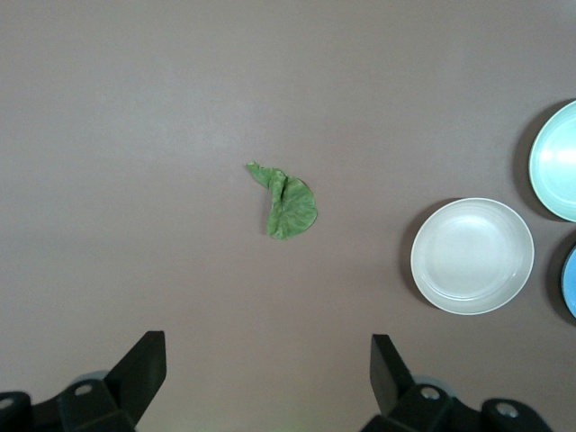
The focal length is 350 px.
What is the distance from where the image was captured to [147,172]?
23.81 inches

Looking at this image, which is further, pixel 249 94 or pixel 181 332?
pixel 181 332

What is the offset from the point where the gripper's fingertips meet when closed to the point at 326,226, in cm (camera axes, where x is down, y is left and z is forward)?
(-5.1, -7.1, 43.7)

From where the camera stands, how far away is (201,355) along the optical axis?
649 millimetres

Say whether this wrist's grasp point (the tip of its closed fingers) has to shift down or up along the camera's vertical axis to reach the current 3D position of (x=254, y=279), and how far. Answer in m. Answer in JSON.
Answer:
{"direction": "down", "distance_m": 0.044}

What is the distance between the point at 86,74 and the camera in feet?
1.922

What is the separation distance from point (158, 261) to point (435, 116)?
53.5 centimetres

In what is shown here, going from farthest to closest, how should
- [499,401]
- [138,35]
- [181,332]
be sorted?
[181,332]
[138,35]
[499,401]

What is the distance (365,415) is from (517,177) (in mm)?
500

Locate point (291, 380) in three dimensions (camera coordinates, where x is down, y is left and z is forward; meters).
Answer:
(0.298, -0.001, 0.646)

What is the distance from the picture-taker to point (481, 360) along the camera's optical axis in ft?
2.030

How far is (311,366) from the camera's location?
64.0 cm

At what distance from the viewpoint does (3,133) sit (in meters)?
0.609

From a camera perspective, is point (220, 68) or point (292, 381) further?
point (292, 381)

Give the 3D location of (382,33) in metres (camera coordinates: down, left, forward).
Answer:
(-0.296, -0.146, 0.551)

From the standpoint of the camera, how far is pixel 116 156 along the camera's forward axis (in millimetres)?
603

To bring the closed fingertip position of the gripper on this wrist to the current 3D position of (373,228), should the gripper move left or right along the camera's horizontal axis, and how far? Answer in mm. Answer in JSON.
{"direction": "right", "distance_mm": 152}

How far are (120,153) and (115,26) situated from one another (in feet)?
0.679

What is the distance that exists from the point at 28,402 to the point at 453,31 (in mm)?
656

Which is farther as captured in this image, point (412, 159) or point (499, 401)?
point (412, 159)

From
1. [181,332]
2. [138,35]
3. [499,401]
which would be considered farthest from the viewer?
[181,332]

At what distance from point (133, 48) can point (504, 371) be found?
0.853 meters

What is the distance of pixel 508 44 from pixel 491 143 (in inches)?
6.03

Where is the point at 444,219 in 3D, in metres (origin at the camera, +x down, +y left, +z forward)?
(-0.001, -0.254, 0.576)

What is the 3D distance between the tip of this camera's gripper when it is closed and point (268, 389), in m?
0.551

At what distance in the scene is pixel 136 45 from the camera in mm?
574

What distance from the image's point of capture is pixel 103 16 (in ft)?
1.872
